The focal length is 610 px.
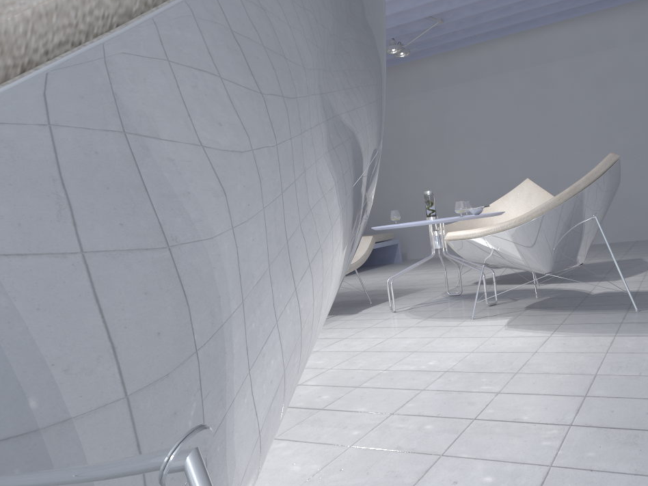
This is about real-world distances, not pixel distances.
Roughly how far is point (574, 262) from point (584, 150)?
4.29 m

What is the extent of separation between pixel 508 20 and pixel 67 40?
6.94 m

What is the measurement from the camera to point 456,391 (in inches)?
77.0

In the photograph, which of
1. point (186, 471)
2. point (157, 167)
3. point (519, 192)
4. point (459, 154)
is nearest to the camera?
point (157, 167)

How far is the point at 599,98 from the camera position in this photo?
6.74 meters

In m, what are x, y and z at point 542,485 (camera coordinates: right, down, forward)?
(0.45, 0.49, 1.24)

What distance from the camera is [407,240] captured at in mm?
8096

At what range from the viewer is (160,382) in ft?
0.91

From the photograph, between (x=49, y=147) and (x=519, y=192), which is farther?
(x=519, y=192)

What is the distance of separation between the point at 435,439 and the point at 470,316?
179 cm

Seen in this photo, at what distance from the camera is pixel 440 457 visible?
4.75 ft

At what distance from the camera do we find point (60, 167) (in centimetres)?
19

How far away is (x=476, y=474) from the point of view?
1.33 m

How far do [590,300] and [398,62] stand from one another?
4884 mm

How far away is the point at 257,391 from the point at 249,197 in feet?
0.54

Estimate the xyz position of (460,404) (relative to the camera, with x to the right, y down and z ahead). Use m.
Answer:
(0.41, 0.48, 1.82)

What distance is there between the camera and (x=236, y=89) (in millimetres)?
236

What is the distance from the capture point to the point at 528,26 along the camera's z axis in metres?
6.64

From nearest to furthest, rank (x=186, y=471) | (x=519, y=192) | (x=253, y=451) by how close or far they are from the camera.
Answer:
(x=186, y=471) < (x=253, y=451) < (x=519, y=192)

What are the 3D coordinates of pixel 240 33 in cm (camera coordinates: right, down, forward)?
(-3, -8, 22)

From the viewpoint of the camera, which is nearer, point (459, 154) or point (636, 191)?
point (636, 191)

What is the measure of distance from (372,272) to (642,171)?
313 centimetres

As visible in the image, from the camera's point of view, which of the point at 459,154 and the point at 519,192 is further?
the point at 459,154
